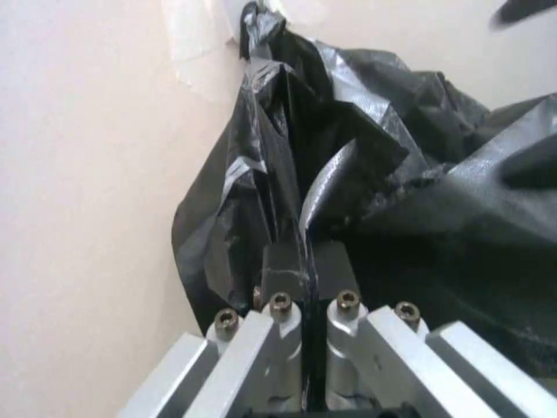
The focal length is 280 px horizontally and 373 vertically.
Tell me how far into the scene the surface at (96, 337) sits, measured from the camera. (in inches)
8.1
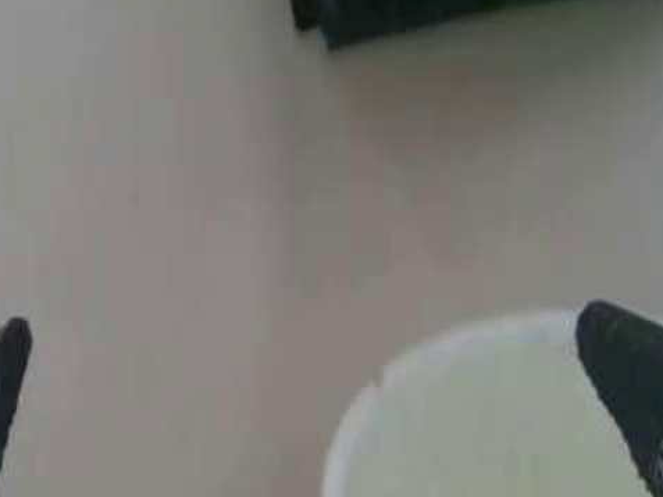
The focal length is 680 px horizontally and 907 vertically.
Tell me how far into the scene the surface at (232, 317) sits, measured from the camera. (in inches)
17.1
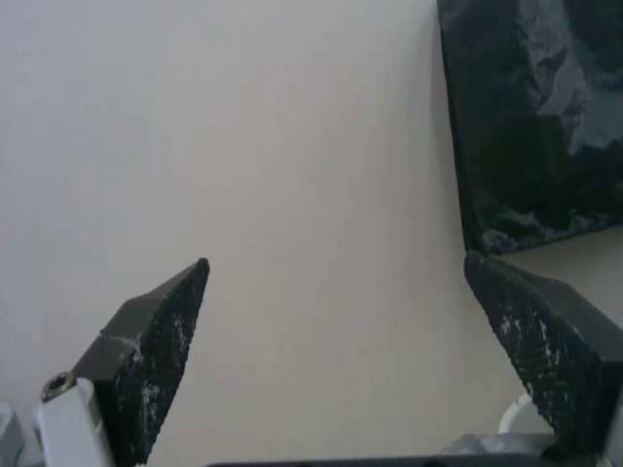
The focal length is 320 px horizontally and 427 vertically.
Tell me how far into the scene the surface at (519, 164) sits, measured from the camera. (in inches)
15.8
